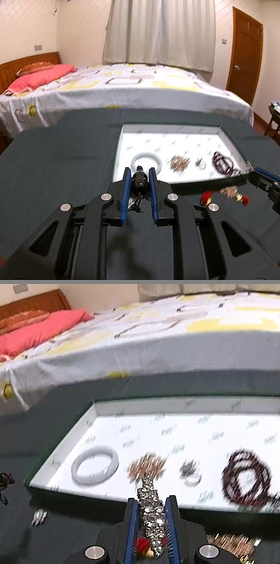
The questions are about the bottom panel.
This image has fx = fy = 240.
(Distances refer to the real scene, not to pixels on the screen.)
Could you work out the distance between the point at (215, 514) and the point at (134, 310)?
That's roughly 158.6 cm.

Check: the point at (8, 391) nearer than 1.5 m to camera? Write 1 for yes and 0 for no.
1

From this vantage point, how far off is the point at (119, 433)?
I'd estimate 38.5 cm.

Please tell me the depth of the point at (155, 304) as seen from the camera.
Roughly 158.3 cm.

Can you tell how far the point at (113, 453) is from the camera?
Looks like 33.6 cm.

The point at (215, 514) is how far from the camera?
19.3 cm or so.

